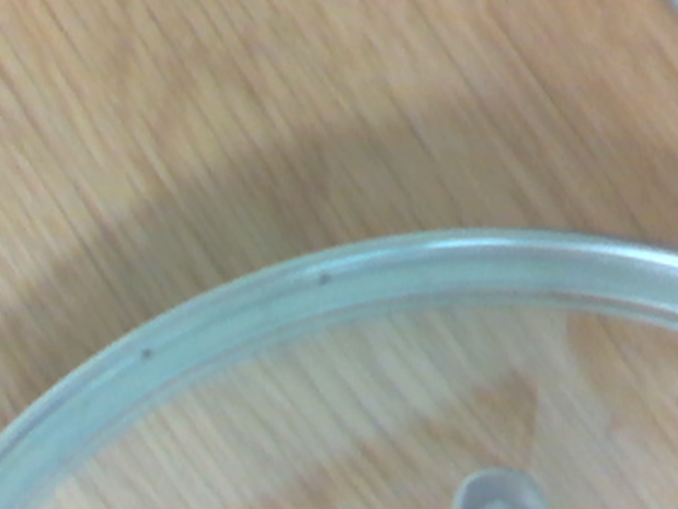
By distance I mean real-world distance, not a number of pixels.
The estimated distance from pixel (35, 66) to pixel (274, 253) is four centimetres.
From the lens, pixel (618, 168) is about twenty centimetres away.
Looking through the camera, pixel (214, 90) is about twenty centimetres away.
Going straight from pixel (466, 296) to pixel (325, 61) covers four centimetres.
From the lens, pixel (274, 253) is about twenty centimetres away.
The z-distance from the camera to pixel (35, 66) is twenty centimetres.
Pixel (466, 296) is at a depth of twenty centimetres.
